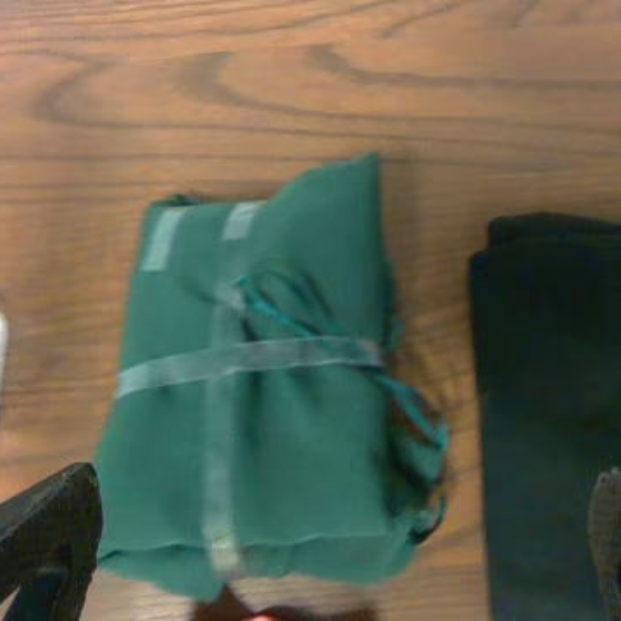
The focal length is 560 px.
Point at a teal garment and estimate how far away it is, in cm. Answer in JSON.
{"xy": [259, 464], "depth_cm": 22.3}
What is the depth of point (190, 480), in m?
0.227
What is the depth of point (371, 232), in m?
0.245
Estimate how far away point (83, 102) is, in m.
0.338
